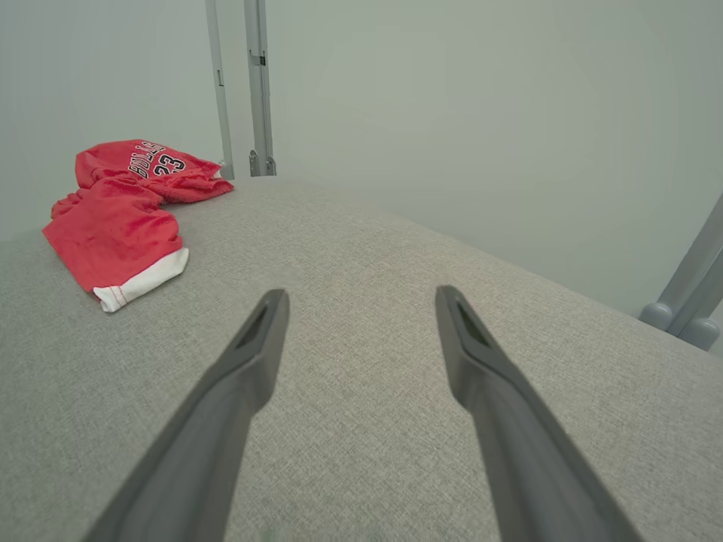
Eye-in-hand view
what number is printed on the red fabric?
the number 23
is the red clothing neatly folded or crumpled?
crumpled
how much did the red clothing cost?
can't tell from the photo
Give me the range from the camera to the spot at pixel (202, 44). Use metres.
0.811 m
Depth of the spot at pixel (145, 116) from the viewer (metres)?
0.775 m
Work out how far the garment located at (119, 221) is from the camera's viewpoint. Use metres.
0.342 m
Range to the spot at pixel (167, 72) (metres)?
0.776 m
